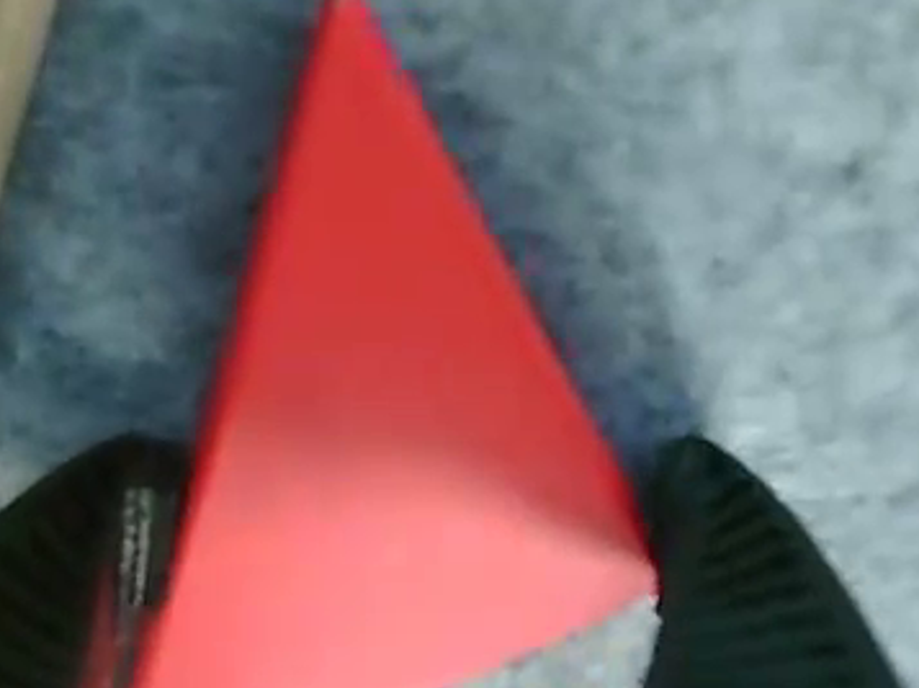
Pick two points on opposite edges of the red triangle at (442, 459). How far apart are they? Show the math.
Actual size ≈ 4.1 cm
Edges: (214, 398), (634, 510)
Apparent size = √((634 - 214)² + (510 - 398)²) = 435 px
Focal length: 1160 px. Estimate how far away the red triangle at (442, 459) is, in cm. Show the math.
Depth = focal length × actual size / apparent size = 1160 × 4.1 / 435 = 10.9 cm
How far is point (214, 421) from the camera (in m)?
0.10
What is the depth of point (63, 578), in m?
0.10
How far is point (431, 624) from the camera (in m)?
0.11
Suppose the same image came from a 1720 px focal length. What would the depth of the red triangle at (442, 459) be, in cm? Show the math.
Depth = focal length × actual size / apparent size = 1720 × 4.1 / 435 = 16.2 cm
